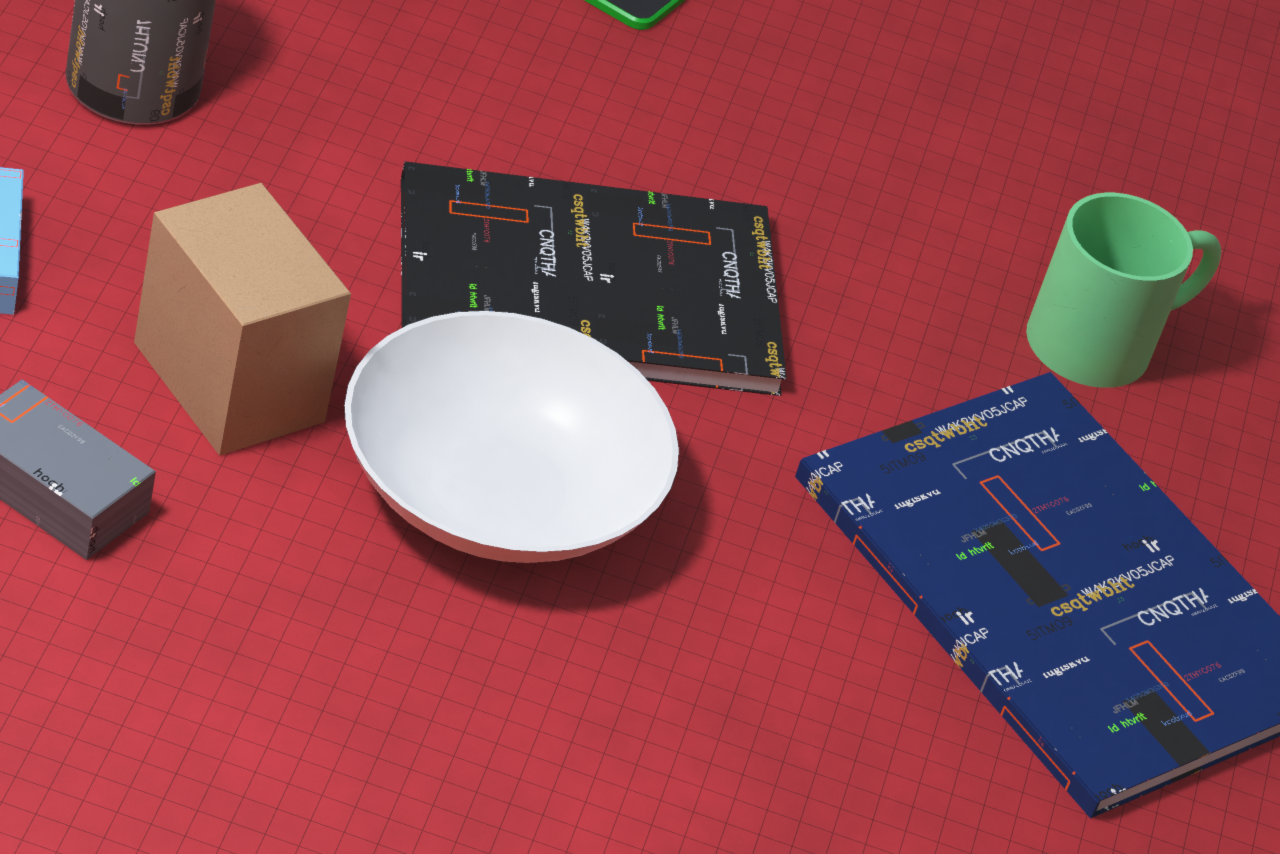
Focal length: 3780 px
### How far away from the viewer does the bowl at pixel (510, 435) sit in meters?
Estimated at 1.93 meters.

### Please report the distance between the lens and the box at pixel (67, 473). I need it in meters.
About 1.81 meters.

### i need the depth for point (255, 321)
I need it in meters.
Somewhere near 1.82 meters.

### Between point (574, 520) and point (255, 321), what's the distance in meters?
Estimated: 0.19 meters.

### What's the range from the camera to the mug at pixel (1115, 288) in meters?
Close to 2.00 meters.

